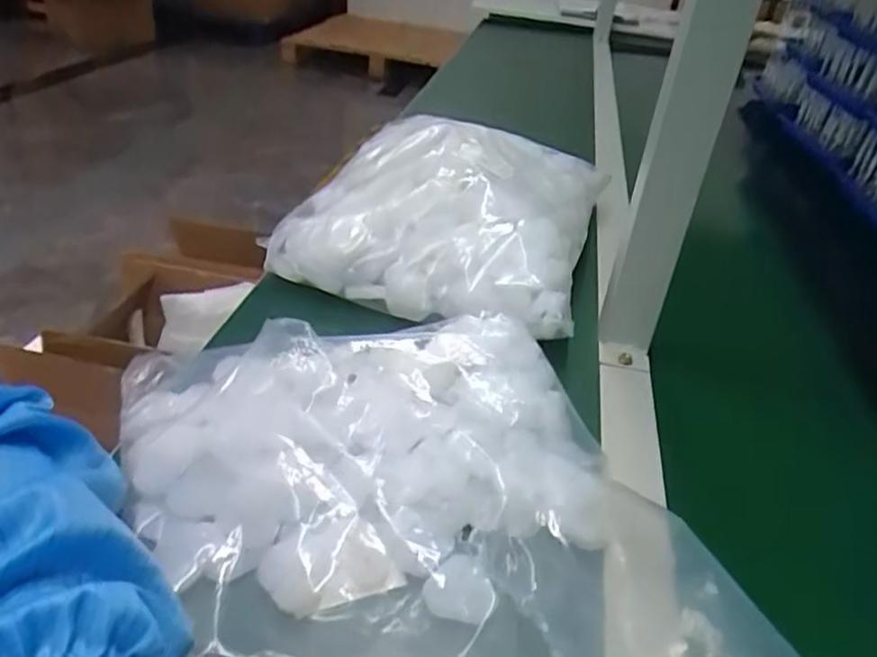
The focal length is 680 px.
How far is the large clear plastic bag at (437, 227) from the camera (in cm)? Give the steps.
Endpoints: (268, 238), (571, 306)
Real size ≈ 29.9 cm
Size in pixels = √((571 − 268)² + (306 − 238)²) = 311 px
Distance from the camera = focal length × real size ÷ size in pixels = 680 × 29.9 ÷ 311 = 65.4 cm
